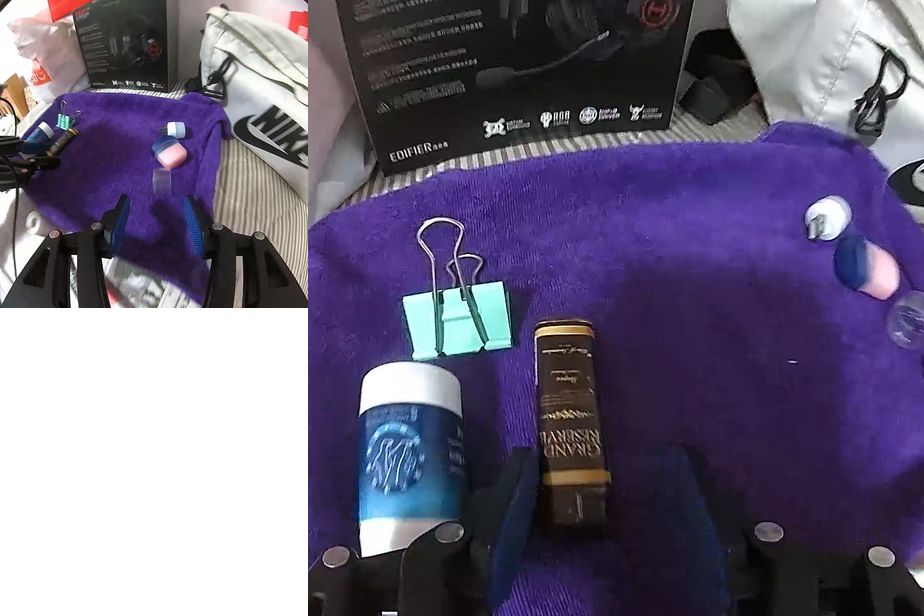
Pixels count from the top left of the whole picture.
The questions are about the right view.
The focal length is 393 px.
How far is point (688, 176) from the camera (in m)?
0.188
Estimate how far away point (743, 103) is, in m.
0.286
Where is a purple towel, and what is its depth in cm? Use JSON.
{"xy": [679, 272], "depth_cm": 17.8}
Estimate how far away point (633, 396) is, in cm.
14.7
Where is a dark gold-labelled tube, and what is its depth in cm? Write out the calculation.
Location: (570, 419)
Endpoints: (537, 427), (600, 421)
Apparent size = sqrt((600 - 537)**2 + (427 - 421)**2) = 63 px
Actual size ~ 2.1 cm
Depth = focal length * actual size / apparent size = 393 * 2.1 / 63 = 13.1 cm
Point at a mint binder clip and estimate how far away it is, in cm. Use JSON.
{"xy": [457, 324], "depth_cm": 14.4}
